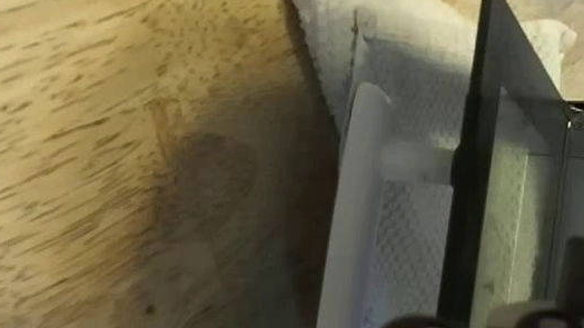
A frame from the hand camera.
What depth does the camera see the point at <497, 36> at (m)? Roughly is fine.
The depth is 0.26 meters.
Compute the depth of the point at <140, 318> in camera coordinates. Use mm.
The camera is 233 millimeters from the point at <140, 318>.
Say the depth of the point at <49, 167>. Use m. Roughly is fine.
Estimated at 0.21 meters.
